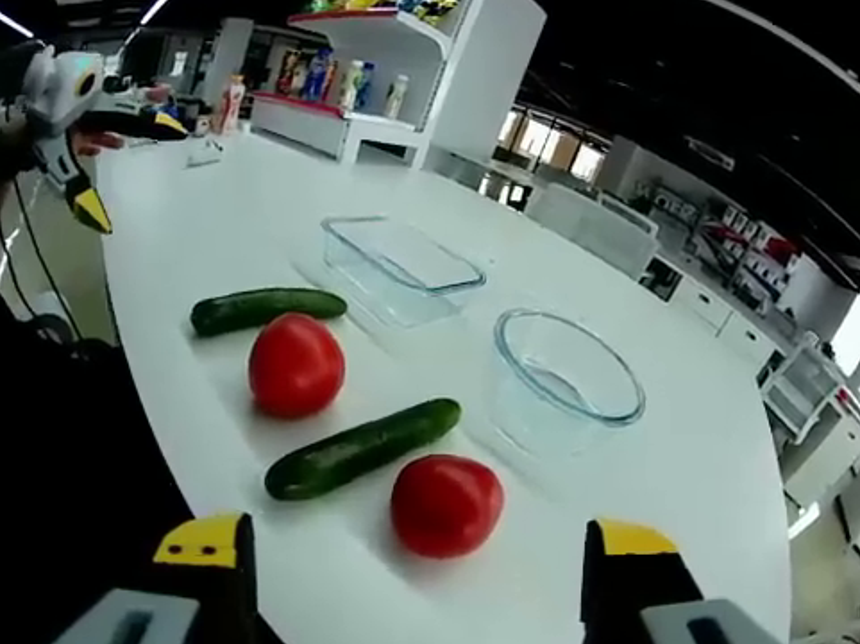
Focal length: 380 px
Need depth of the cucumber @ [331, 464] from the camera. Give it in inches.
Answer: 8.4 in
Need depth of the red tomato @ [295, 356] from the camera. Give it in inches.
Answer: 9.4 in
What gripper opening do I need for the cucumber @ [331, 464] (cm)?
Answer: 2.9 cm
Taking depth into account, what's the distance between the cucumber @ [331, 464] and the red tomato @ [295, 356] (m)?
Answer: 0.074 m
